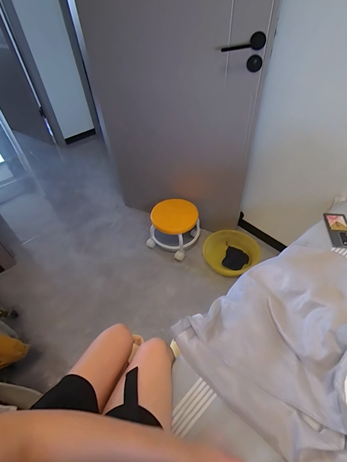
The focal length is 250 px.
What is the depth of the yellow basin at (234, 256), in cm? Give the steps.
Endpoints: (202, 252), (260, 252)
True size ~ 32.5 cm
Apparent size = 260 - 202 = 58 px
Depth = focal length * true size / apparent size = 250 * 32.5 / 58 = 140.1 cm
